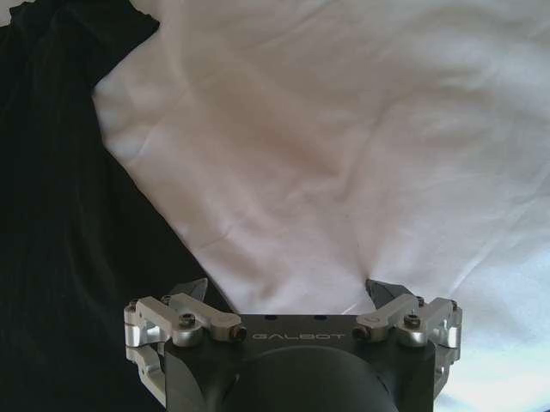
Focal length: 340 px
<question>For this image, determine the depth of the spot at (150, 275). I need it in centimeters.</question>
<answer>about 25.9 cm</answer>
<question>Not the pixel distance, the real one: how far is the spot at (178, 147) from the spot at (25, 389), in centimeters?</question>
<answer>about 22.3 cm</answer>
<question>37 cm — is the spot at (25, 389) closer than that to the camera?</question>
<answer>yes</answer>
